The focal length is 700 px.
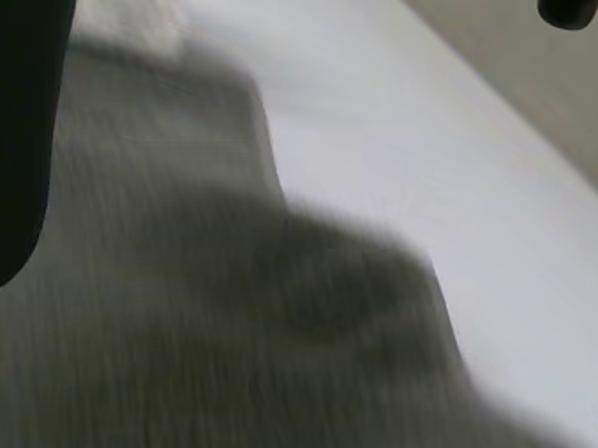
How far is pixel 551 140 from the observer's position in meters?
0.703

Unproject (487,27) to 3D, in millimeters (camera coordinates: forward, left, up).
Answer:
(752, -209, 218)

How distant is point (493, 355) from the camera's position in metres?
0.354

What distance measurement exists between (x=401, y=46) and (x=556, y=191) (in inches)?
8.27

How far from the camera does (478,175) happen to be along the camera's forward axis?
53.5 cm

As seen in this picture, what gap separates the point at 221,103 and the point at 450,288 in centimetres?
16.7

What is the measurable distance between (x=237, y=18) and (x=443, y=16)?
0.364 meters

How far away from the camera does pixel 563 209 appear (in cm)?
57.8

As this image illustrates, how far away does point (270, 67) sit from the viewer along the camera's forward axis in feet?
1.573

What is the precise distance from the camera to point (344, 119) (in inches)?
18.94

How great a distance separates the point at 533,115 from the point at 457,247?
35.5 centimetres

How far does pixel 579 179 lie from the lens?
2.208 feet

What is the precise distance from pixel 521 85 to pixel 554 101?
4.3cm

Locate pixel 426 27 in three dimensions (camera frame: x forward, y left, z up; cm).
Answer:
(80.1, -14.9, 23.0)

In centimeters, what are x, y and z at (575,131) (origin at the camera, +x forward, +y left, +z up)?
(68.5, -28.2, 9.4)

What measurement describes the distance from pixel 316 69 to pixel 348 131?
3.00 inches

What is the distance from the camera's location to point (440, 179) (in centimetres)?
49.2

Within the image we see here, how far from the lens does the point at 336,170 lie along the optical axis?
1.381 ft
